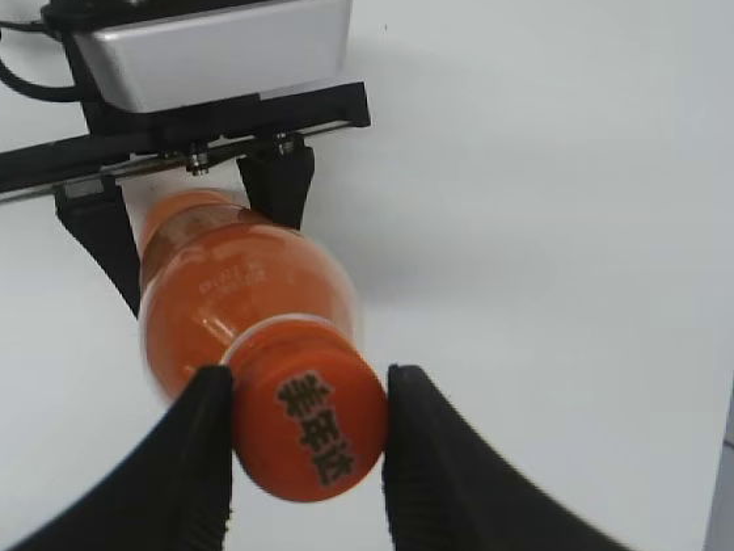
[request] Could you estimate how far the small orange screw cap at (312, 429) is from the camera?
Options: 236 millimetres | 157 millimetres | 105 millimetres | 70 millimetres
[reply] 105 millimetres
